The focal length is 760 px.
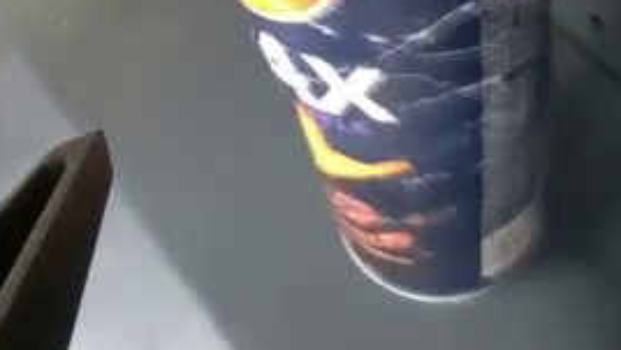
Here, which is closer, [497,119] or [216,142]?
[497,119]

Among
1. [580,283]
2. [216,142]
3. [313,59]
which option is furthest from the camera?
[216,142]

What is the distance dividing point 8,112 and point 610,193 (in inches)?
9.02

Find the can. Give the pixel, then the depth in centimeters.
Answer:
[392,22], 11.4 centimeters

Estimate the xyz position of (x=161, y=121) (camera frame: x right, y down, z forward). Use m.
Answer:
(-0.056, -0.020, 0.290)

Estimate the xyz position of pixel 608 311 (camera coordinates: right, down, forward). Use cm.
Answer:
(9.0, 4.1, 22.4)

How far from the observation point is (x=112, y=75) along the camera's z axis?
304 millimetres

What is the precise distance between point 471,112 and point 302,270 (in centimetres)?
12.7

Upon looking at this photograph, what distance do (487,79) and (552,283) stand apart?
12.1 centimetres

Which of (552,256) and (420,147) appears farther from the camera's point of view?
(552,256)

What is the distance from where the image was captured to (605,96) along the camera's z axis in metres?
0.252

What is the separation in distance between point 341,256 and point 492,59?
134 millimetres

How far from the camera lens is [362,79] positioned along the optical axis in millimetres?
129

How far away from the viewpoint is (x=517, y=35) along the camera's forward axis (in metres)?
0.125

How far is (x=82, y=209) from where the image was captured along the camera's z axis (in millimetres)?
113

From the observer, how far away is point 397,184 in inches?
6.40

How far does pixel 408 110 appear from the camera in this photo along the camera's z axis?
0.135 m

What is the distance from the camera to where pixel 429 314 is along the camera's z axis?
237 millimetres
